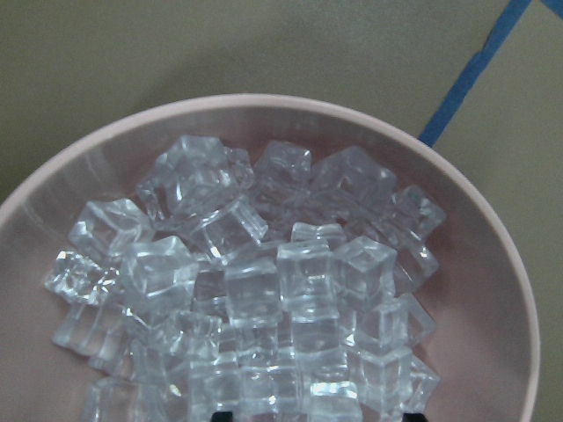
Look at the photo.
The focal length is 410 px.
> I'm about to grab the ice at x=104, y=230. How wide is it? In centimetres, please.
2.9 centimetres
